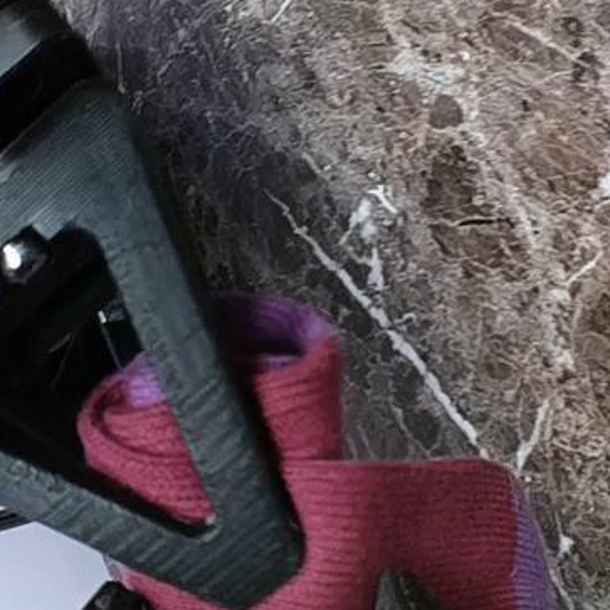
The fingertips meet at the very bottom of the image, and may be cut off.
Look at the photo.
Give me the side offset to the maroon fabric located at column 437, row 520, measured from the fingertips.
right by 3.1 centimetres

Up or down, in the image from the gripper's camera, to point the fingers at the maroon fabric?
up

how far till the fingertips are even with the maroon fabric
roughly 0.7 centimetres

